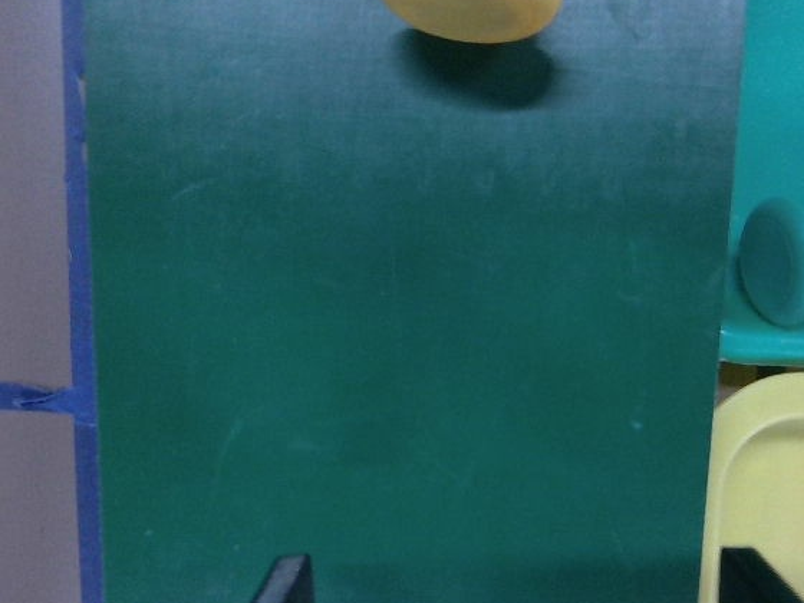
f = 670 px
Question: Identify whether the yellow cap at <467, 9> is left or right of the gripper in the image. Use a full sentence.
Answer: Aligning the TCP with the yellow cap at <467, 9> requires a shift to the left.

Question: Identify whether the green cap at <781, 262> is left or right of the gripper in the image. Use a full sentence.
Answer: Aligning the TCP with the green cap at <781, 262> requires a shift to the right.

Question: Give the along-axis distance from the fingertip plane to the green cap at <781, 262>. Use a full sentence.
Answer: Looking down the gripper's axis, the fingertips are behind the green cap at <781, 262> by 46 mm.

